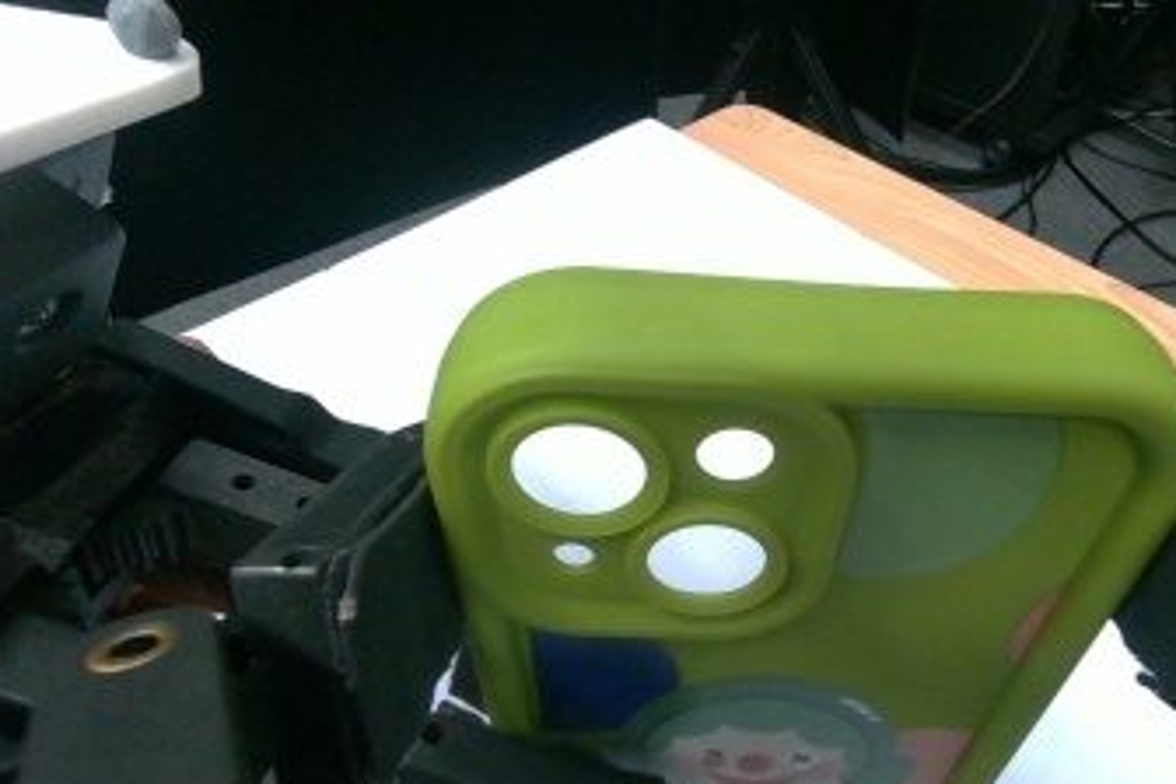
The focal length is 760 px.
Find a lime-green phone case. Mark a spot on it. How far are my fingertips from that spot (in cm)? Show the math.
Where the fingertips would meet: pixel (766, 458), depth ~ 11.2 cm
Lime-green phone case: pixel (813, 498), depth ~ 7.2 cm
Ahead = object depth - fingertip depth = 7.2 - 11.2 = -4.0 cm
Right of the fingertips ~ 0.1 cm
Down from the fingertips ~ 0.1 cm
Straight-line distance = sqrt(ahead**2 + right**2 + down**2) = sqrt((-4.0)**2 + 0.1**2 + 0.1**2) = 4.0 cm
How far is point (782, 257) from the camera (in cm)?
44.2
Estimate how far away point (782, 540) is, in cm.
7.6
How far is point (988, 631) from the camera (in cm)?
8.5
